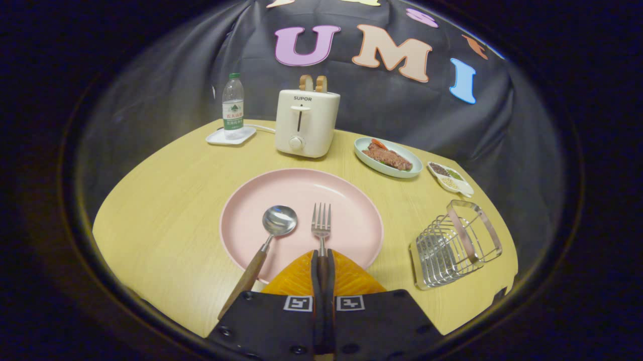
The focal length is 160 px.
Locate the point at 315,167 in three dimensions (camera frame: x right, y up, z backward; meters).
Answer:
(-0.020, 0.052, -0.367)

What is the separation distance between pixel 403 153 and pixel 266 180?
44.1 cm

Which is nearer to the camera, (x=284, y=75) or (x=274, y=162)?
(x=274, y=162)

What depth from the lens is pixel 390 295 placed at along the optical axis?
0.06 meters

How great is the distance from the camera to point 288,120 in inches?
12.59

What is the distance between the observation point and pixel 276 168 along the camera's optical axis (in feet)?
1.09

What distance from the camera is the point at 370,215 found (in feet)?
0.76

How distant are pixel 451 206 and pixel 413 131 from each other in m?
0.63

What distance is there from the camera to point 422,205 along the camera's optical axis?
30.9cm

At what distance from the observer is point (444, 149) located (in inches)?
25.08

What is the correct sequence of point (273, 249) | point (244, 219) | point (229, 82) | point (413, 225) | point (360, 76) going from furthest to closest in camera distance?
point (360, 76)
point (229, 82)
point (413, 225)
point (244, 219)
point (273, 249)

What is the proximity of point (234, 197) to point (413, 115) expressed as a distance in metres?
0.74

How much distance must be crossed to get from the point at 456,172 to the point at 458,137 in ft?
0.94

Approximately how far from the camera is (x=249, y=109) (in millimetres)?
656

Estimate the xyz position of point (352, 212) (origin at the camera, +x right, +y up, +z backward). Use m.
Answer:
(0.044, -0.045, -0.252)

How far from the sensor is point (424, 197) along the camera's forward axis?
339mm

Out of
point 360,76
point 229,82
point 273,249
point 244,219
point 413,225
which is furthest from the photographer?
point 360,76

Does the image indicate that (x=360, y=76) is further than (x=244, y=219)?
Yes

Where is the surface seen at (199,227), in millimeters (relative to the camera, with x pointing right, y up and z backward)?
(-178, -67, -177)

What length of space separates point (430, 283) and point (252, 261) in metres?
0.21

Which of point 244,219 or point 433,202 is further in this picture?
point 433,202

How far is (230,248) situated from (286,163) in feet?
0.84

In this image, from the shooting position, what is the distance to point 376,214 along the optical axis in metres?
0.23
